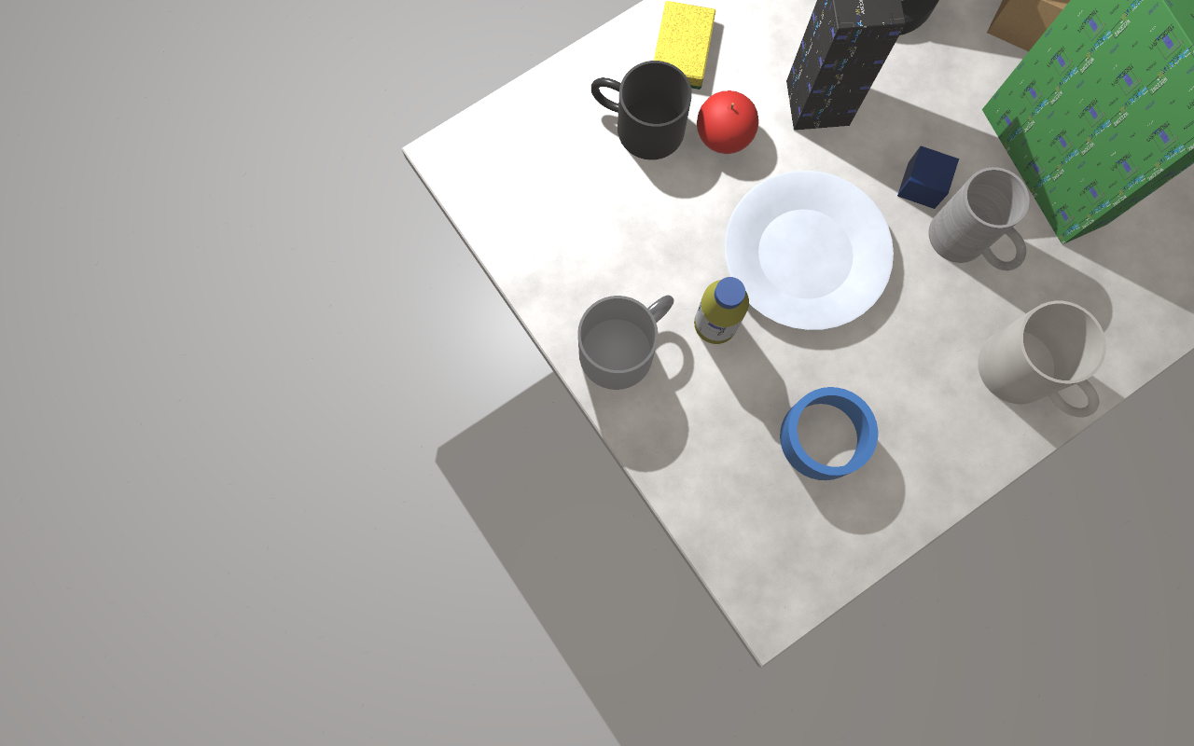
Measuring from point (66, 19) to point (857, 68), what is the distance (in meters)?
1.582

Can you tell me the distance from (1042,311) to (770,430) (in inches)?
12.08

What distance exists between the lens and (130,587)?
1.591 meters

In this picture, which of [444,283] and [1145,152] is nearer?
[1145,152]

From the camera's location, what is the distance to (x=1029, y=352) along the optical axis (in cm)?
105.9

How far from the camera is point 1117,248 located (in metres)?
1.091

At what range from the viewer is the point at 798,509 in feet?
3.357

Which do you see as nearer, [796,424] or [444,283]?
[796,424]

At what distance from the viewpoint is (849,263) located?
1.081m

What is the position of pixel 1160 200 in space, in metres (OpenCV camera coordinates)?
(0.657, -0.201, 1.104)

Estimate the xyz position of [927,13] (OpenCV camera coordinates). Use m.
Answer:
(0.392, -0.426, 1.124)

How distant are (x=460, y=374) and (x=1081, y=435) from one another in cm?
109.2

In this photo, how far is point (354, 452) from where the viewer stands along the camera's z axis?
1643 millimetres

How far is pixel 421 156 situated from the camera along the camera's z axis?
3.652 feet

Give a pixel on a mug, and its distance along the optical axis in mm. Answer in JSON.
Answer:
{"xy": [619, 339], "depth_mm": 1060}

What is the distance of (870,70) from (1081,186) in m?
0.260

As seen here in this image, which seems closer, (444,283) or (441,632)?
(441,632)

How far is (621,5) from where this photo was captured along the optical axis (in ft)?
6.030
